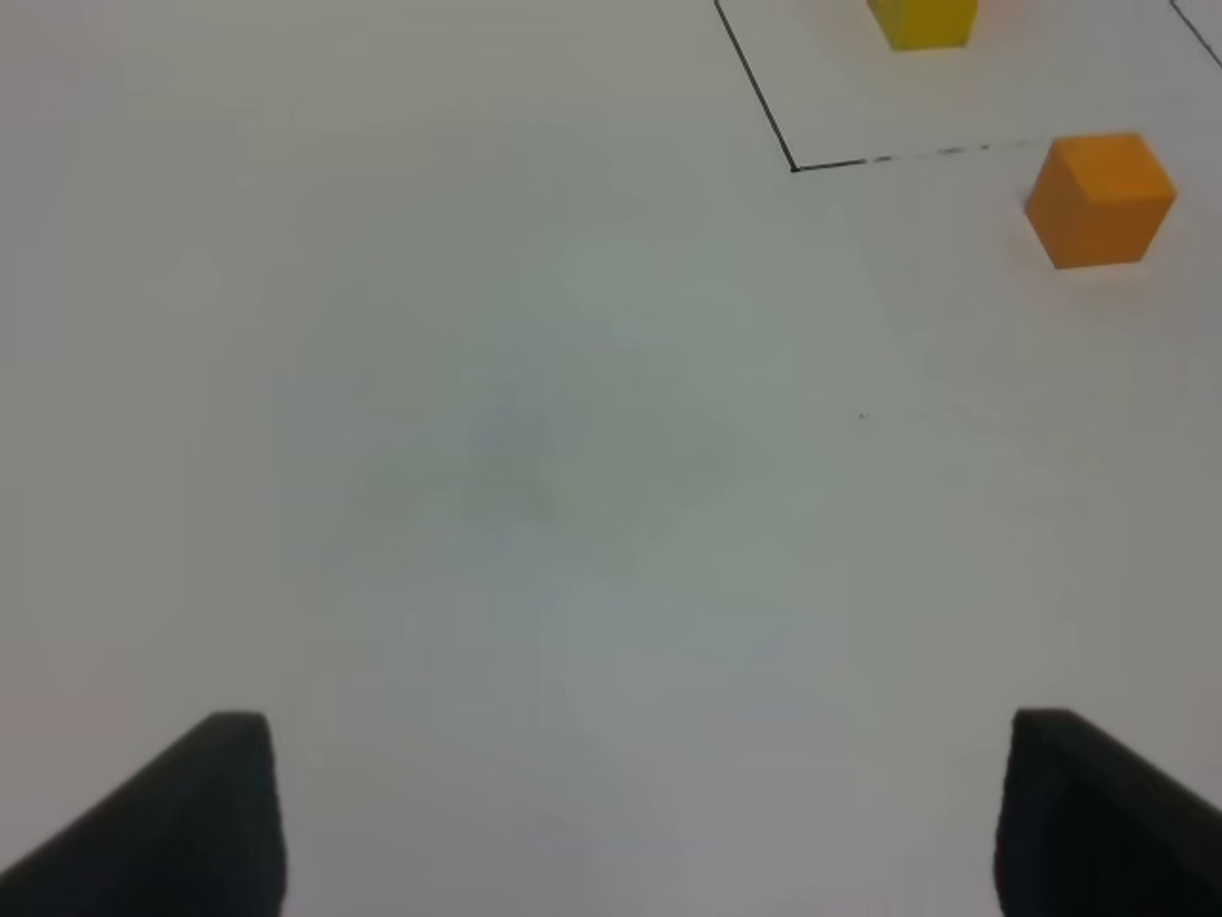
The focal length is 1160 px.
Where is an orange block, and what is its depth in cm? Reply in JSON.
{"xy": [1100, 201], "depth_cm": 46.2}
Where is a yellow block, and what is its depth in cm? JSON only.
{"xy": [944, 29], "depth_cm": 57.7}
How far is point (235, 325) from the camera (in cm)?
47.3
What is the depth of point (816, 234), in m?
0.50
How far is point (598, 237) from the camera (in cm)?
50.3
